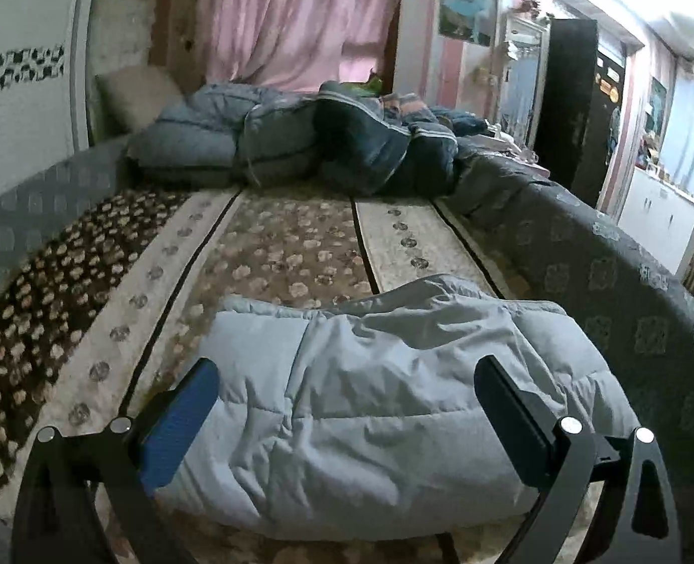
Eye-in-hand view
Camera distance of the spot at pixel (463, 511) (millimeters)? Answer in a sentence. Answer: Measured from the camera, the spot at pixel (463, 511) is 206 mm away.
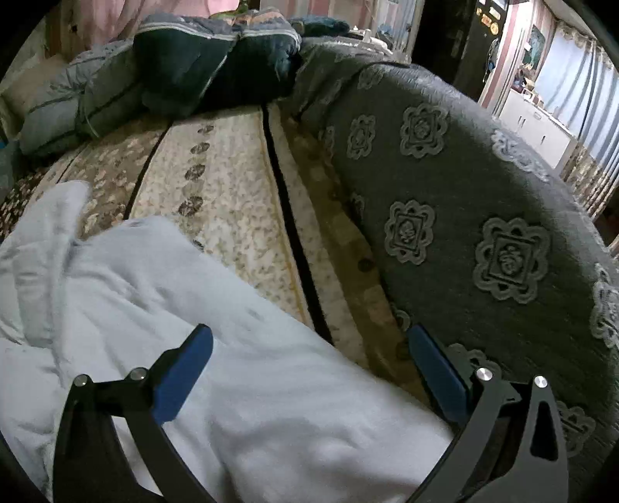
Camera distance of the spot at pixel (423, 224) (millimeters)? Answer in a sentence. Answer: Measured from the camera, the spot at pixel (423, 224) is 230 mm away.
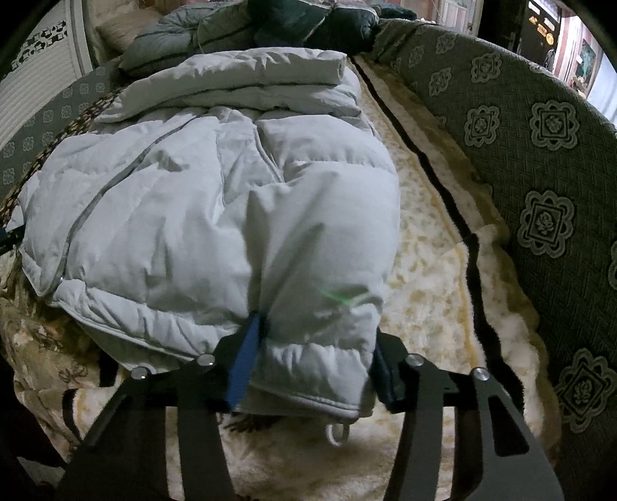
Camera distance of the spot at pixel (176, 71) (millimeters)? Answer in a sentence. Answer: Measured from the camera, the spot at pixel (176, 71) is 240 mm away.
